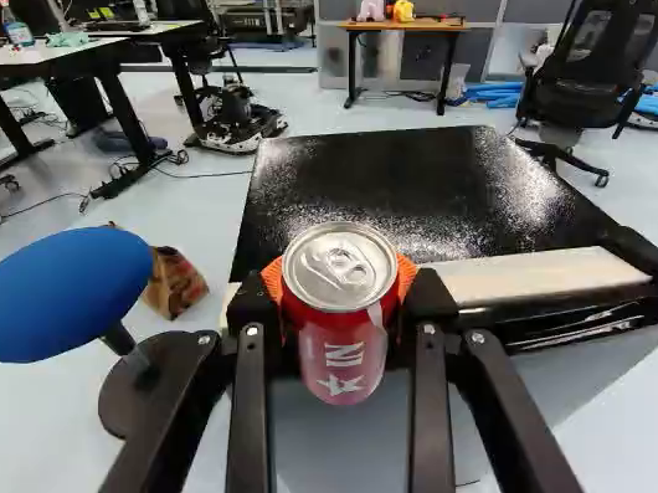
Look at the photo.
From this photo, how wide is the can? Roughly is fine. 50 millimeters
Say the depth of the can. Roughly is fine. 138 millimeters
